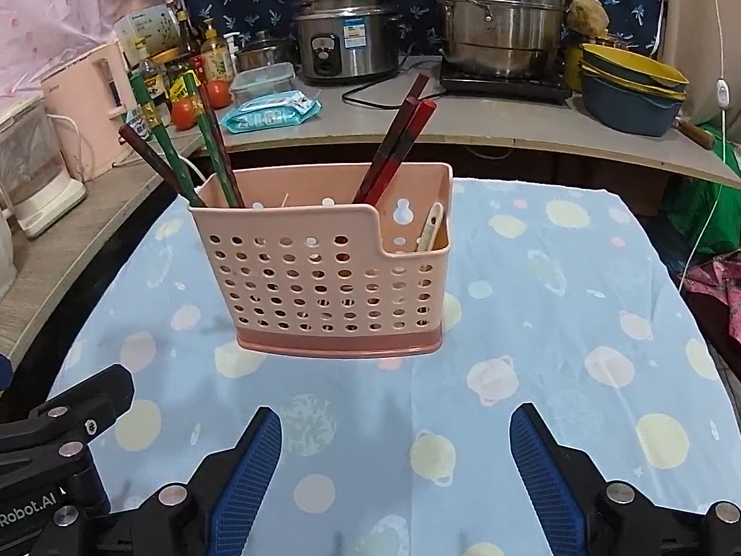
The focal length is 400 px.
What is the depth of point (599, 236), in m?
0.45
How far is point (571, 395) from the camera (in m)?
0.30
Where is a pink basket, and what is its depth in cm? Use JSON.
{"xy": [315, 275], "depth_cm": 28.5}
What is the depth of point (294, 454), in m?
0.28
